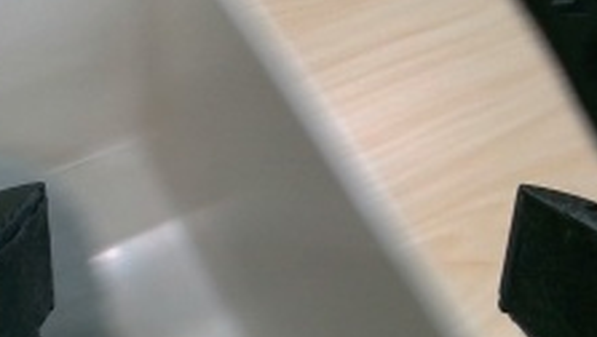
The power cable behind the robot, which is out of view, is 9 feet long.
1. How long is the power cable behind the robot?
The power cable is 9 feet long.
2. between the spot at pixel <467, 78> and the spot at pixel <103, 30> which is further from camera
spot at pixel <467, 78>
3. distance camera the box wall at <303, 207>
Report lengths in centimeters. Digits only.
18.2
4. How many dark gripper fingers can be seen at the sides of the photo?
There are two dark gripper fingers.
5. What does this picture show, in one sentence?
It shows a blurry close view of a pale, empty-looking container beside a light wood-grain surface, with a gripper's dark fingertips at the edges.
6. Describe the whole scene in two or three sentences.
The view looks down into a smooth, greyish-white container with a blurry rim running diagonally across the picture. To the right of the rim is a pale surface with a wood grain, and beyond it is a dark area in the top right corner. Dark gripper fingers poke in at the left and right edges.
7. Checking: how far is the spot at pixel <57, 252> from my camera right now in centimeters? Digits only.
24.5
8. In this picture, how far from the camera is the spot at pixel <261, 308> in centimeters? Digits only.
23.0
